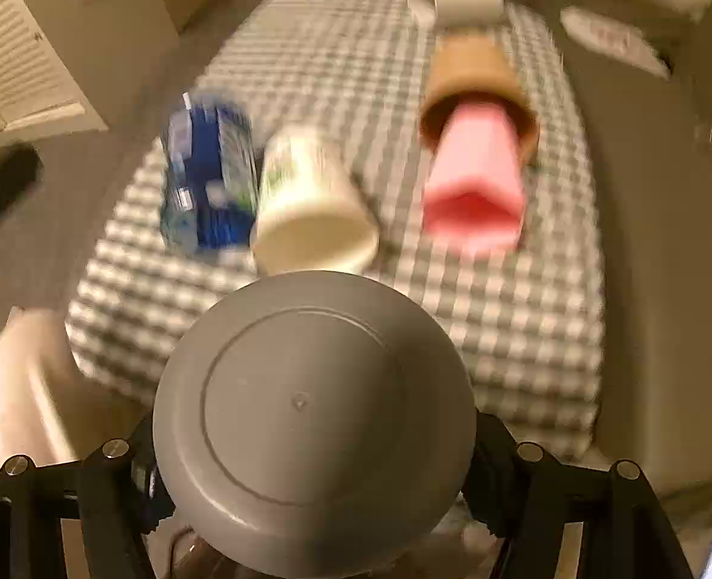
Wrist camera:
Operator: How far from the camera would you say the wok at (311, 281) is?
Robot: not in frame
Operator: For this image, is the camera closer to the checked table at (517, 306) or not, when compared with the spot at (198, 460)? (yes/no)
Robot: no
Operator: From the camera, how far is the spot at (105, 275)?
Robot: 24.6 centimeters
